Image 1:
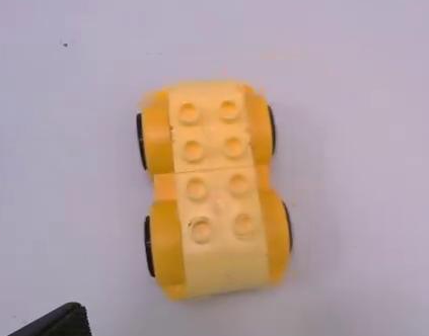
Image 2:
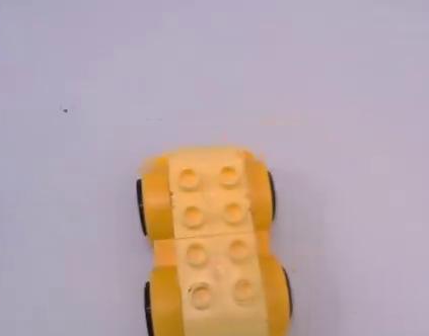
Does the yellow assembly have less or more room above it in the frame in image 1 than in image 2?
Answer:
Less.
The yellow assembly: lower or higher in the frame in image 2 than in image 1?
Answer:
Lower.
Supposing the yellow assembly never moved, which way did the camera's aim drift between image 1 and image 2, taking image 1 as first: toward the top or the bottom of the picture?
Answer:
The top.
